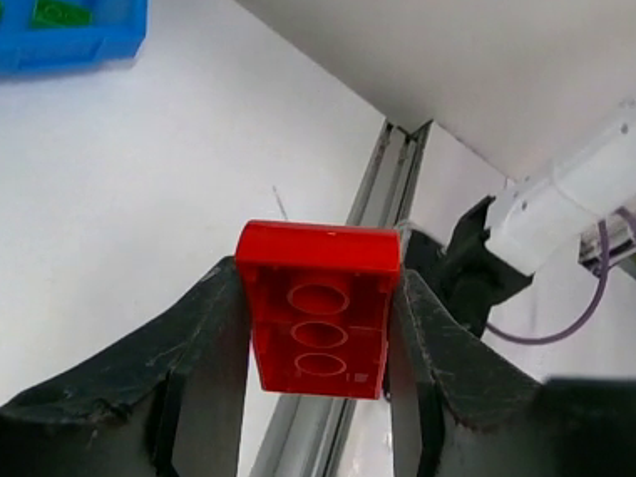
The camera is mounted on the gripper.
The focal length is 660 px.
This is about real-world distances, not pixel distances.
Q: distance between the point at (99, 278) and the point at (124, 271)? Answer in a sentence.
In the real scene, the point at (99, 278) and the point at (124, 271) are separated by 2.1 cm, point to point.
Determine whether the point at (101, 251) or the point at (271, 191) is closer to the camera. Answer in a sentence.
Out of the point at (101, 251) and the point at (271, 191), closest to the camera is the point at (101, 251).
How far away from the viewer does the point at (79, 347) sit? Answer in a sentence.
The camera depth at the point at (79, 347) is 47.4 cm.
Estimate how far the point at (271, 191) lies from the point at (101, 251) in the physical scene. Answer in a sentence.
The distance from the point at (101, 251) to the point at (271, 191) is 18.8 cm.
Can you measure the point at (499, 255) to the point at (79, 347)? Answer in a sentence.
The straight-line distance between the point at (499, 255) and the point at (79, 347) is 33.0 cm.
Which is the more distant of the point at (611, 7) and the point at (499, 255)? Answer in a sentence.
Out of the point at (611, 7) and the point at (499, 255), the one further from the camera is the point at (611, 7).
